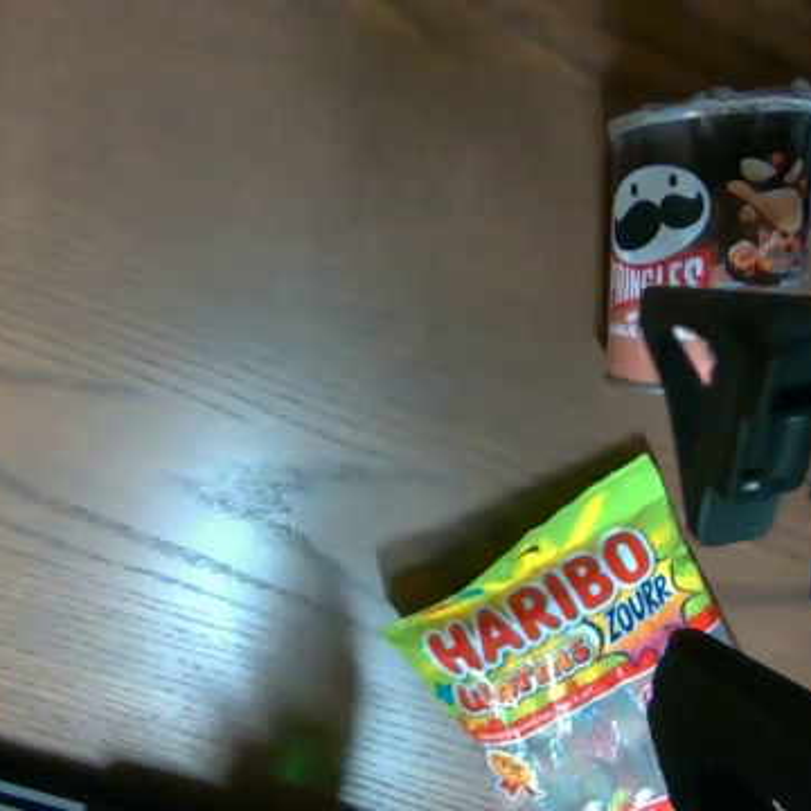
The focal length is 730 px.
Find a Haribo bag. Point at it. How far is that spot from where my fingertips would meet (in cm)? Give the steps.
Where the fingertips would meet: at (301, 665), depth ~ 9.5 cm
Haribo bag: at (537, 649), depth ~ 32.4 cm
Forward = object depth - fingertip depth = 32.4 - 9.5 = 22.9 cm
Right of the fingertips ~ 10.3 cm
Down from the fingertips ~ 7.4 cm
Straight-line distance = sqrt(forward**2 + right**2 + down**2) = sqrt(22.9**2 + 10.3**2 + 7.4**2) = 26.2 cm
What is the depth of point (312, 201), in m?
0.320
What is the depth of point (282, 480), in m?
0.345
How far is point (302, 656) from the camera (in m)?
0.362
